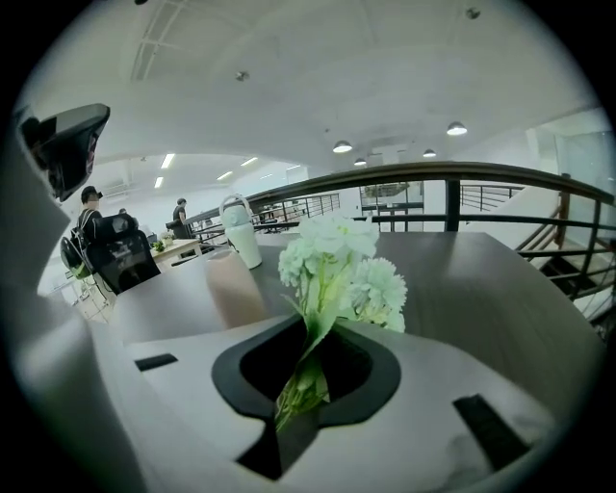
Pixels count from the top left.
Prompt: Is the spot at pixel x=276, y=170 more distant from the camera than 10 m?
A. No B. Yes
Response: A

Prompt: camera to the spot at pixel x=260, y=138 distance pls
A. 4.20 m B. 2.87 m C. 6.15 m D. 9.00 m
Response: B

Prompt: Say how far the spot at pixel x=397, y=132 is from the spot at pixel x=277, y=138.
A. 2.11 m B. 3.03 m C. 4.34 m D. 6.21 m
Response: C

